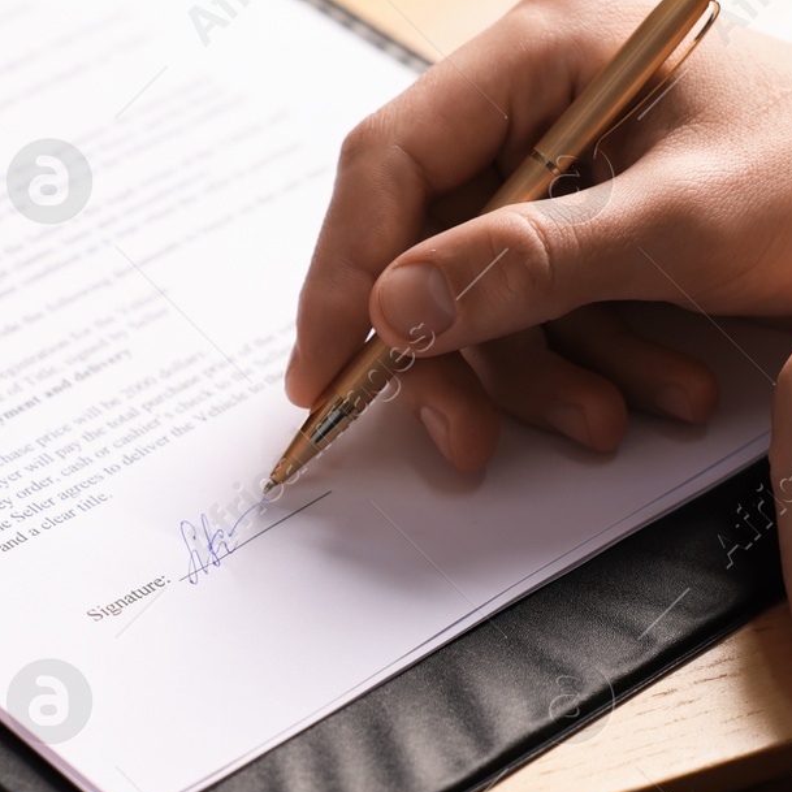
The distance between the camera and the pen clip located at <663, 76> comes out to 46.0 centimeters.
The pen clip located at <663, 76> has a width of 0.4 centimeters.
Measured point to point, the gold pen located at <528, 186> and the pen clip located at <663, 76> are 4.2 centimeters apart.
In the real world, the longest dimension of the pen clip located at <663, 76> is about 4.2 centimeters.
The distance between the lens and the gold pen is 44.4 centimeters.
